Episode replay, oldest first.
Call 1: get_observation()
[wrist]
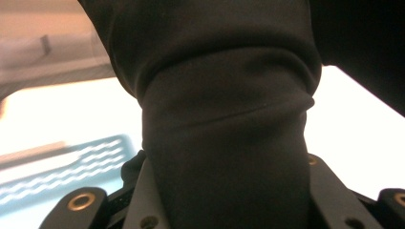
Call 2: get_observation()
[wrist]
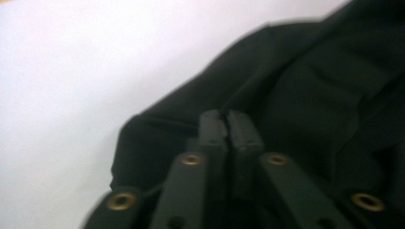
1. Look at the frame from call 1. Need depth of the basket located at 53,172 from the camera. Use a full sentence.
The basket located at 53,172 appears at a camera distance of 9.1 inches.
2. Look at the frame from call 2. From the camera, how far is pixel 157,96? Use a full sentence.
Pixel 157,96 has a depth from the camera of 6.6 inches.
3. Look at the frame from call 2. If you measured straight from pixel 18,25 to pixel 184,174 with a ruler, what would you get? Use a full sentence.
A string stretched from pixel 18,25 to pixel 184,174 would measure 9.8 inches.
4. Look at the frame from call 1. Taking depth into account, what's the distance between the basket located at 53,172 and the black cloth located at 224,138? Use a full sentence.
The vector from the basket located at 53,172 to the black cloth located at 224,138 has a length of 9.9 inches.
